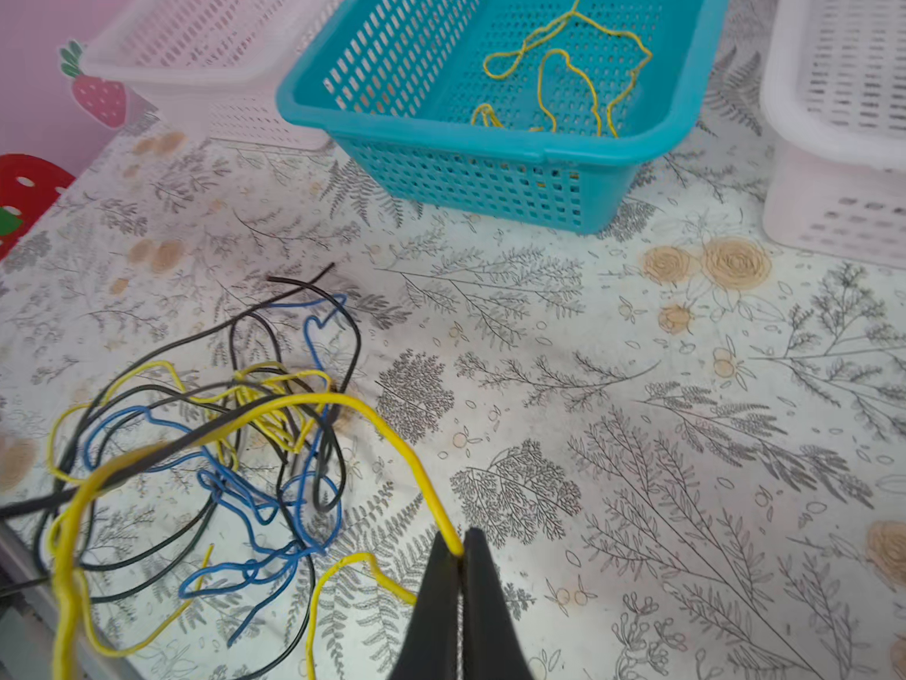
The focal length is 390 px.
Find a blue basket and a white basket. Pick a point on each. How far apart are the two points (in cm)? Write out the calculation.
Blue basket: pixel (389, 83), depth ≈ 33.7 cm
White basket: pixel (204, 51), depth ≈ 45.9 cm
Gap across the image ≈ 26.4 cm
Depth gap = 45.9 − 33.7 = 12.2 cm
Distance = √(gap across the image² + depth gap²) = √(26.4² + 12.2²) = 29.1 cm
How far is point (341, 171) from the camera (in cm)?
38.4
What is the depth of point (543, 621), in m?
0.201
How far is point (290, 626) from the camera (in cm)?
22.7
